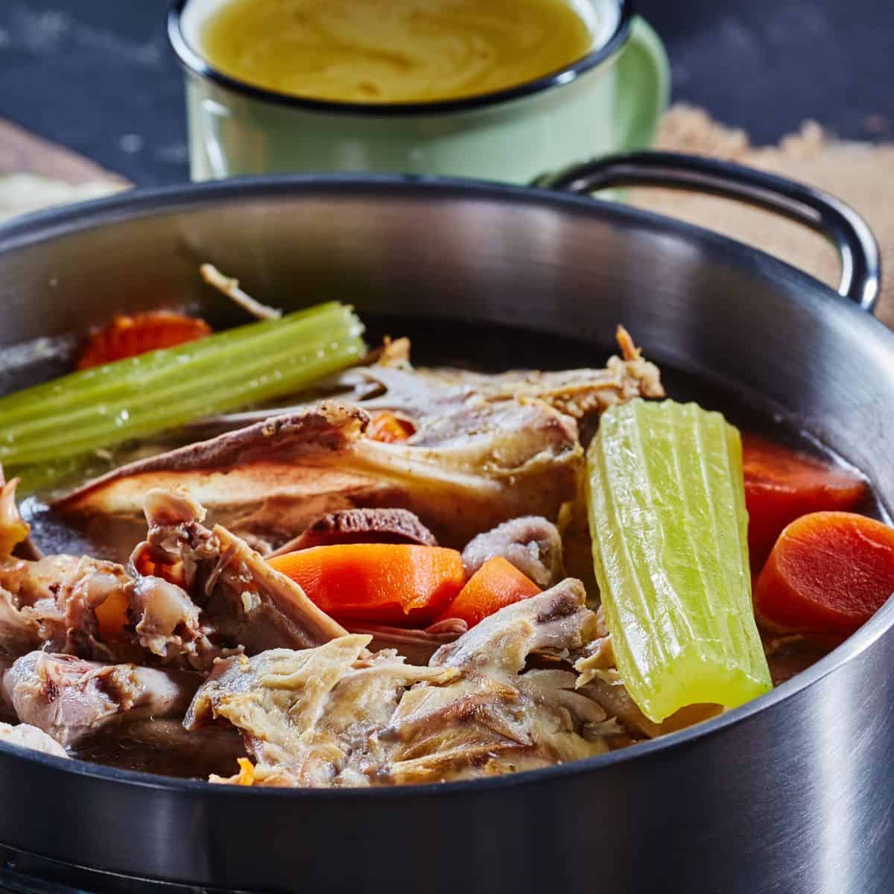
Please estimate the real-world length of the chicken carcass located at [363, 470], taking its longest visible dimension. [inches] 4.9
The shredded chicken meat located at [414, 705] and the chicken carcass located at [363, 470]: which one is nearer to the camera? shredded chicken meat
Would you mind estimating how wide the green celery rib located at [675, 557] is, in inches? 1.3
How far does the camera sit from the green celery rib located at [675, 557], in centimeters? 46.8
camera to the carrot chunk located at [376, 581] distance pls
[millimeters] 476
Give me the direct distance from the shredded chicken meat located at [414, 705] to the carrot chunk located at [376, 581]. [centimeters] 4.7
